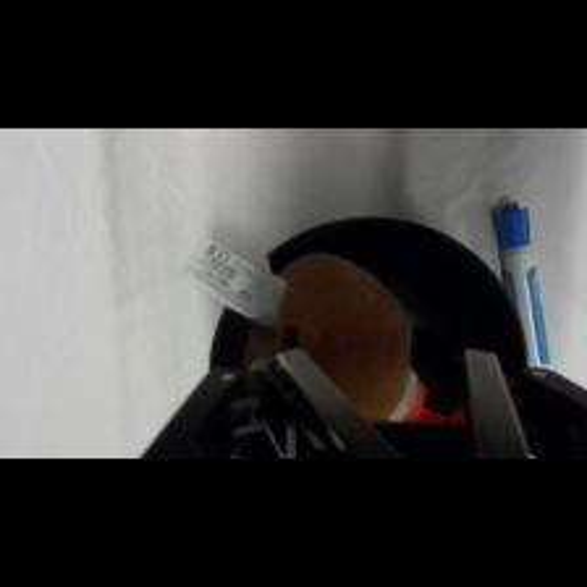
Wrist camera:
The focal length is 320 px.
closest to cam between point <11, 200> and the glossy black bowl at pixel <452, 268>?

the glossy black bowl at pixel <452, 268>

Next, the distance between the glossy black bowl at pixel <452, 268> and point <11, 200>. Round it.

around 0.30 m

Please report the distance between the lens and point <279, 161>. Round it.

around 0.22 m

